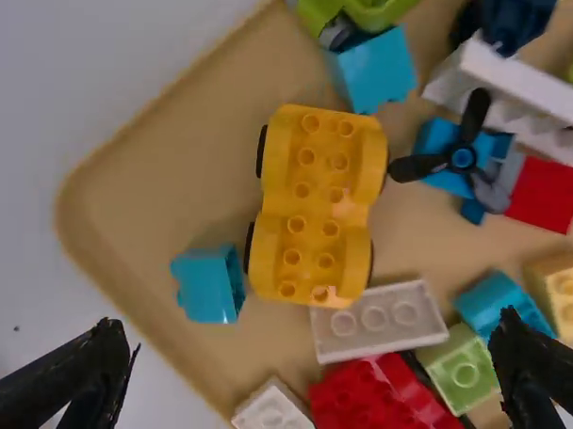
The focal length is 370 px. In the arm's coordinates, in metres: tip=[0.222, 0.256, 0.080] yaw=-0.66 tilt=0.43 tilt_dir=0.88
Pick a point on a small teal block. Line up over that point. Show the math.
Small teal block: at (209, 285)
Spot straight below the gripper: (302, 277)
Error right in the image: about -0.045 m
Error up in the image: about -0.006 m
Image right, in the arm's axes = (cos(yaw), sin(yaw)) = (cos(-0.66), sin(-0.66)) = (0.790, -0.613)
Image up, in the arm's axes = (-sin(yaw), cos(yaw)) = (0.613, 0.790)
Move = error right * image right + error up * image up = -0.045 * (0.790, -0.613) + (-0.006) * (0.613, 0.790) = (-0.039, 0.023) m
Goal = tip + move = (0.222, 0.256) + (-0.039, 0.023) = (0.183, 0.279) m
Length of the move = sqrt((-0.039)^2 + 0.023^2) = 0.045 m
Already lined up (within 0.02 m)? 0.045 >= 0.02, so no
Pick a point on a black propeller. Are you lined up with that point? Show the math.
Black propeller: at (462, 156)
Spot straight below the gripper: (302, 277)
Error right in the image: about 0.076 m
Error up in the image: about 0.057 m
Image right, in the arm's axes = (cos(yaw), sin(yaw)) = (cos(-0.66), sin(-0.66)) = (0.790, -0.613)
Image up, in the arm's axes = (-sin(yaw), cos(yaw)) = (0.613, 0.790)
Move = error right * image right + error up * image up = 0.076 * (0.790, -0.613) + 0.057 * (0.613, 0.790) = (0.095, -0.002) m
Goal = tip + move = (0.222, 0.256) + (0.095, -0.002) = (0.317, 0.254) m
Length of the move = sqrt(0.095^2 + (-0.002)^2) = 0.095 m
Lined up (within 0.02 m)? 0.095 >= 0.02, so no
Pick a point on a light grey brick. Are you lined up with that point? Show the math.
Light grey brick: at (380, 322)
Spot straight below the gripper: (302, 277)
Error right in the image: about 0.041 m
Error up in the image: about -0.028 m
Image right, in the arm's axes = (cos(yaw), sin(yaw)) = (cos(-0.66), sin(-0.66)) = (0.790, -0.613)
Image up, in the arm's axes = (-sin(yaw), cos(yaw)) = (0.613, 0.790)
Move = error right * image right + error up * image up = 0.041 * (0.790, -0.613) + (-0.028) * (0.613, 0.790) = (0.015, -0.047) m
Goal = tip + move = (0.222, 0.256) + (0.015, -0.047) = (0.237, 0.209) m
Length of the move = sqrt(0.015^2 + (-0.047)^2) = 0.049 m
Lined up (within 0.02 m)? 0.049 >= 0.02, so no
